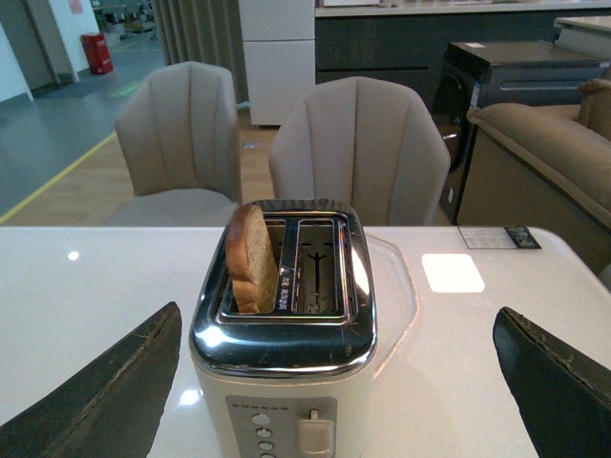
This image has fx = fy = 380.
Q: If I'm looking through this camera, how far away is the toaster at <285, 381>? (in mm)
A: 270 mm
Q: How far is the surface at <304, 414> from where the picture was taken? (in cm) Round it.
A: 29 cm
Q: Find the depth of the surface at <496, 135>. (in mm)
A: 1505 mm
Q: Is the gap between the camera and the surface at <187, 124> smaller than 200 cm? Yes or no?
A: yes
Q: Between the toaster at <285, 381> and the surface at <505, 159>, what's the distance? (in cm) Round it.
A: 151 cm
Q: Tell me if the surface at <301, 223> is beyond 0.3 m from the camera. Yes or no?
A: yes
